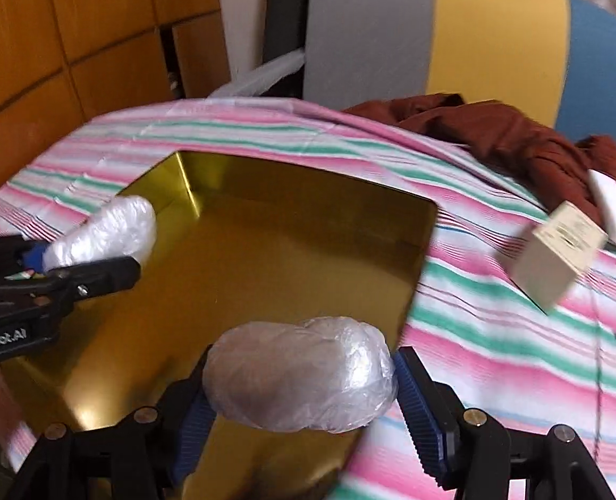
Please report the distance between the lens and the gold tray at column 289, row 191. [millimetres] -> about 293 mm
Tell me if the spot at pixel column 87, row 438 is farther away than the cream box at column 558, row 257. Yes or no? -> no
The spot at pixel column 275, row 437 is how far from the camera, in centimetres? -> about 16.8 cm
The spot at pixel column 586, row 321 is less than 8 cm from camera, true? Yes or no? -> no
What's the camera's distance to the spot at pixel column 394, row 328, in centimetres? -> about 21.5 cm
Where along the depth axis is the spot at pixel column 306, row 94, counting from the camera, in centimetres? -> about 93.9 cm
